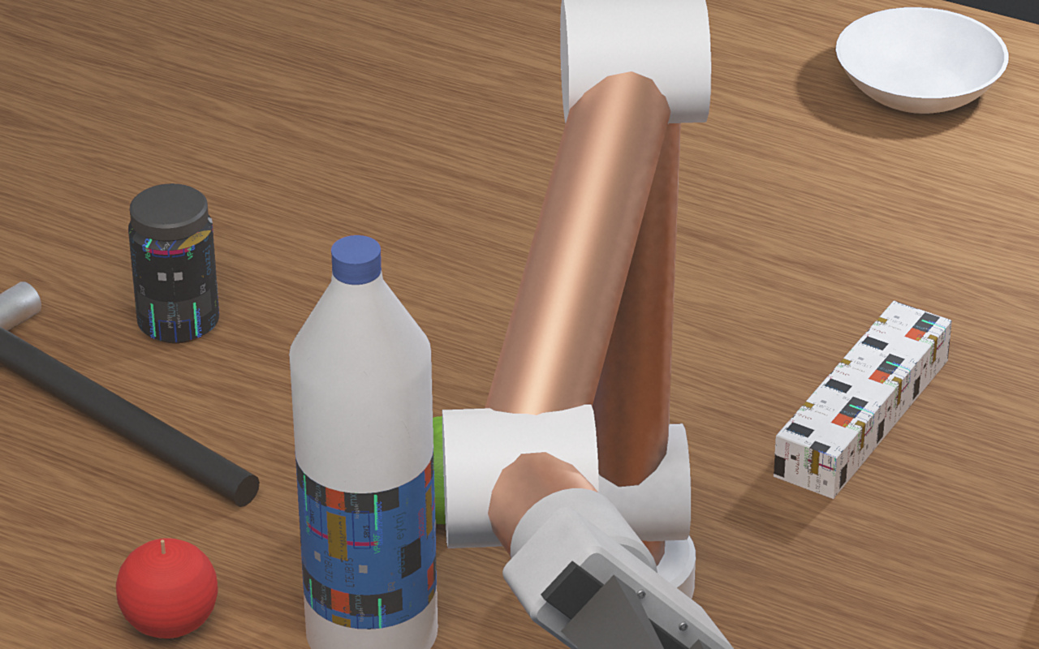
From the lens, point (794,301) is about 2.3 m away.
Going straight from the bowl near (921,58) to point (642,535) covers 0.8 m.
The box near (862,399) lies at a distance from the jar near (173,263) of about 0.5 m.
In camera coordinates, the bowl near (921,58) has a depth of 2.6 m.
The jar near (173,263) has a depth from the camera of 2.3 m.
Ranking point (274,30) and the bottle near (364,462) by depth, the farther comes out as point (274,30).
In the comparison between point (157,346) and point (532,267), the closer to the camera is point (532,267).
